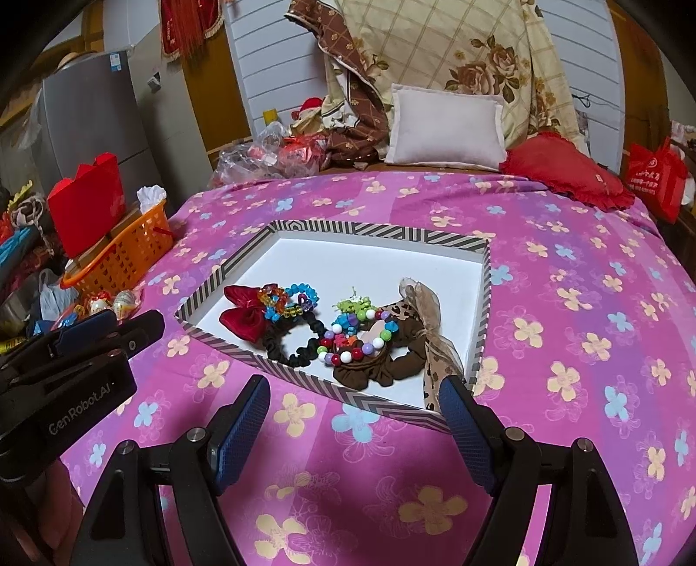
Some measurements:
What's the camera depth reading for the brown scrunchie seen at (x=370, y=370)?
212 mm
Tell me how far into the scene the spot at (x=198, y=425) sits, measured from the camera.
212 mm
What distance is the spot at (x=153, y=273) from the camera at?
465 mm
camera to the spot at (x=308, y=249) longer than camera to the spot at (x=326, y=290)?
yes
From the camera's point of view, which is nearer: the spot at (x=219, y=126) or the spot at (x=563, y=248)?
the spot at (x=563, y=248)
